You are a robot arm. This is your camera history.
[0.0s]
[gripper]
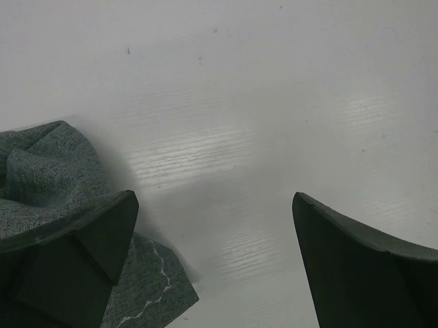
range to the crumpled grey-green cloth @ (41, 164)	200 mm
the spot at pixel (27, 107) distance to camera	248 mm
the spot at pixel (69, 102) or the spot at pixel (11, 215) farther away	the spot at pixel (69, 102)
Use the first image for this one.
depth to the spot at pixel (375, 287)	67 mm
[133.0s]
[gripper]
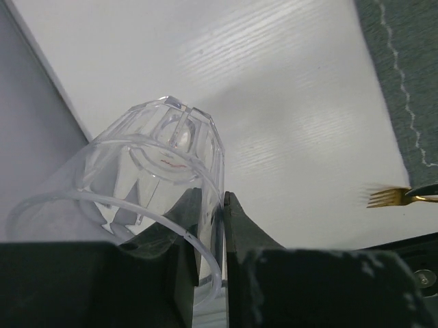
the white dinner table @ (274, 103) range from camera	299 mm
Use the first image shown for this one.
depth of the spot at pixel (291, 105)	275 mm
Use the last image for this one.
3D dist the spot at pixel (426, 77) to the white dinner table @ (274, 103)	151 mm
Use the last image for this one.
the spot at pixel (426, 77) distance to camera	266 mm
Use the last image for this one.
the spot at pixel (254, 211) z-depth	355 mm
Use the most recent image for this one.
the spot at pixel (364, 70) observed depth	272 mm
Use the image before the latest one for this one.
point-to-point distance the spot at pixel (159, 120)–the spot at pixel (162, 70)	50 mm
